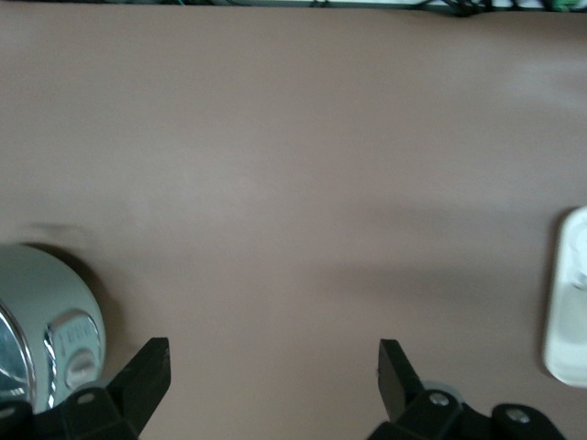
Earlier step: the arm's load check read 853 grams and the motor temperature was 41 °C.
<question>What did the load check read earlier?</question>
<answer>The load check read 853 grams.</answer>
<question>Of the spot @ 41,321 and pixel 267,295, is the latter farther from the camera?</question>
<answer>yes</answer>
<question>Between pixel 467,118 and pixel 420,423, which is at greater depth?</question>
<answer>pixel 467,118</answer>
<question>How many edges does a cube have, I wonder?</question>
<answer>A cube has 12 edges.</answer>
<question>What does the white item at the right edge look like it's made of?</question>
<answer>Smooth, glossy plastic</answer>
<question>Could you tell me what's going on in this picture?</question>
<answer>A robot gripper with two black fingers hovers over a plain brownish-grey surface, with a rounded pale appliance-like object at the left and a white rounded item at the right edge.</answer>
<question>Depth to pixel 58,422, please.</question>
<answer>approximately 4.0 in</answer>
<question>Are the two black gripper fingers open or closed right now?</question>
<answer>Open, spread apart</answer>
